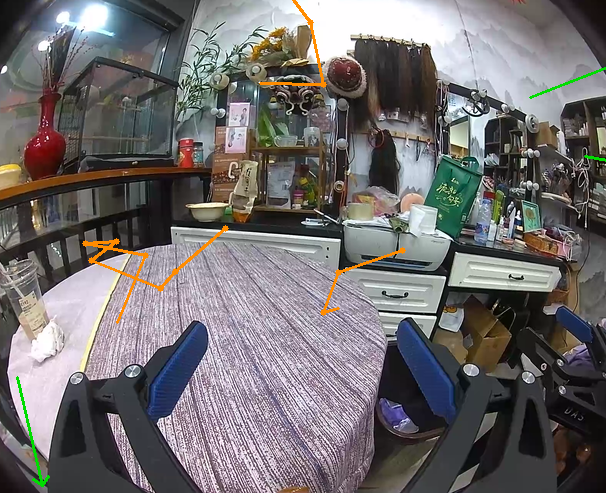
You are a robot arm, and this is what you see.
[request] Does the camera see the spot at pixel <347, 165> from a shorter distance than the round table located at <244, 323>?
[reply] no
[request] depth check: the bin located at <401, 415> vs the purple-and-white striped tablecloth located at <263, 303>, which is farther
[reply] the bin
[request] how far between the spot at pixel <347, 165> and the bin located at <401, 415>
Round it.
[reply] about 106 cm
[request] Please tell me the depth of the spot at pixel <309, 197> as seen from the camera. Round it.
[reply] about 115 cm
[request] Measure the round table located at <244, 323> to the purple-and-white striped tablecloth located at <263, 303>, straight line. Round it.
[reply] about 7 cm
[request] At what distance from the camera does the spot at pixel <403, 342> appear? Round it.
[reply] about 10 cm
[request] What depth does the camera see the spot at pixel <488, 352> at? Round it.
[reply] about 88 cm
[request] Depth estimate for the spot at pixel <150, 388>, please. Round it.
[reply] about 6 cm
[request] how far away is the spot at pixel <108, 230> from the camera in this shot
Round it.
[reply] about 113 cm
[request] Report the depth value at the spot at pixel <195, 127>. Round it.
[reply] about 127 cm
